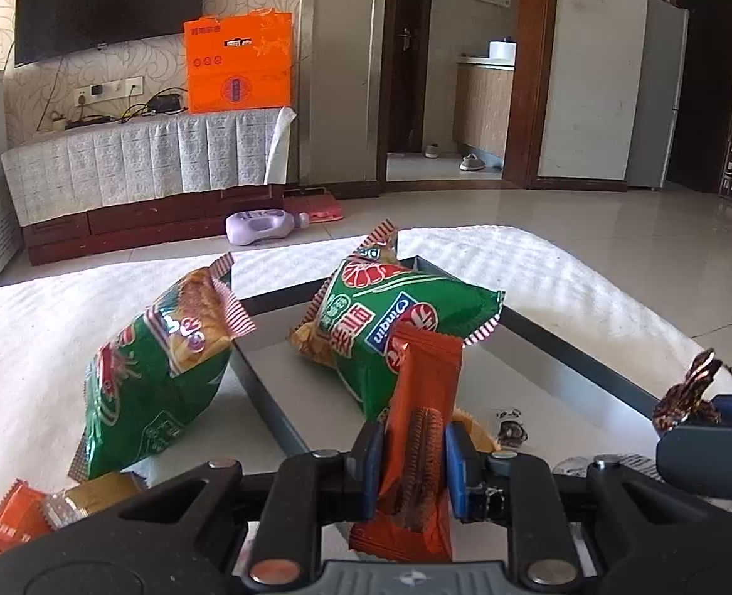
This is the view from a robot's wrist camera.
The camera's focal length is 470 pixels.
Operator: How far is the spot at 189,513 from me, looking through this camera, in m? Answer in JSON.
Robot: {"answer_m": 0.08}
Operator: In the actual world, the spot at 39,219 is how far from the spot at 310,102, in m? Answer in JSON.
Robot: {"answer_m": 1.34}
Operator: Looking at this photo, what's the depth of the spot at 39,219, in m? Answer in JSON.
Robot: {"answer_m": 1.58}
